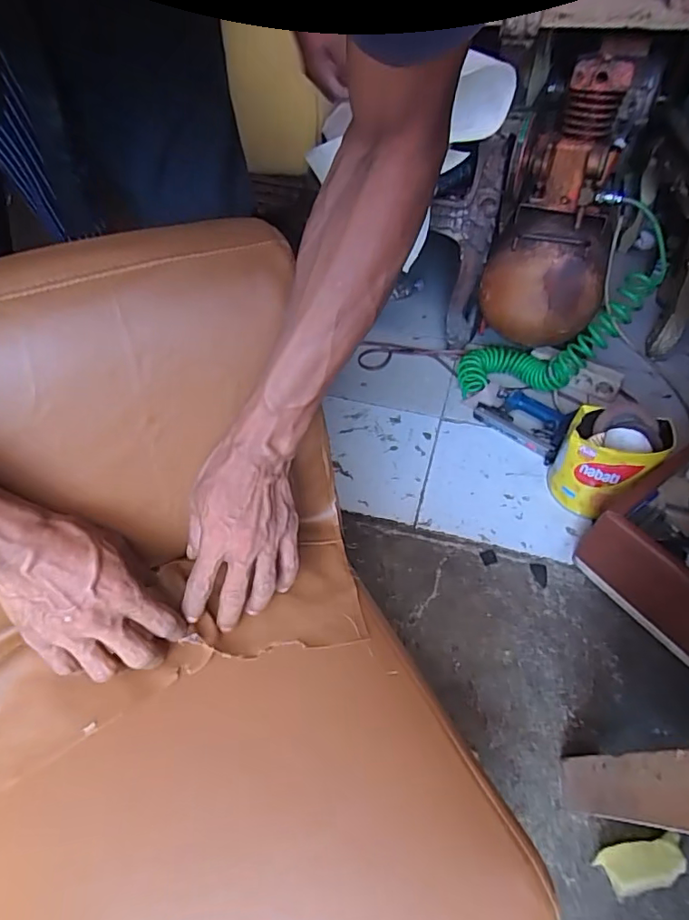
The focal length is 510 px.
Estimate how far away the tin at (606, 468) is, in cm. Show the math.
Endpoints: (552, 497), (670, 422)
Physical size ≈ 24.1 cm
Size in the image = √((670 − 552)² + (497 − 422)²) = 140 px
Distance from the camera = focal length × physical size ÷ size in the image = 510 × 24.1 ÷ 140 = 87.8 cm
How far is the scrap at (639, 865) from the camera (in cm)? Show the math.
Endpoints: (591, 864), (680, 841)
Physical size ≈ 10.1 cm
Size in the image = √((680 − 591)² + (864 − 841)²) = 92 px
Distance from the camera = focal length × physical size ÷ size in the image = 510 × 10.1 ÷ 92 = 56.0 cm
